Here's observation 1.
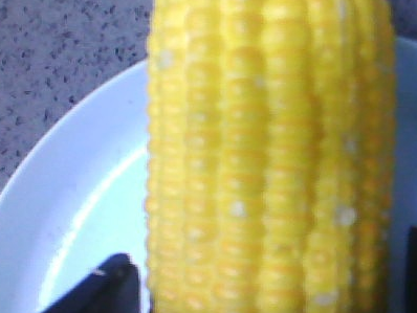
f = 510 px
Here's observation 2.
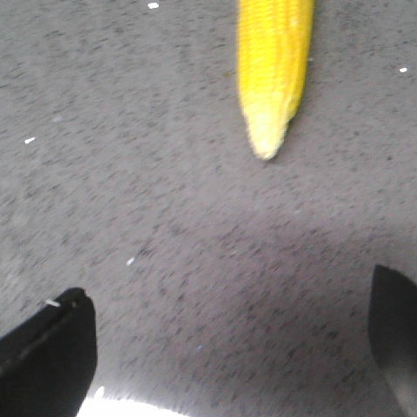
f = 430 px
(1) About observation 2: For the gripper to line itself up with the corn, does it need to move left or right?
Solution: right
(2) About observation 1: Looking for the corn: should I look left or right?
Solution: right
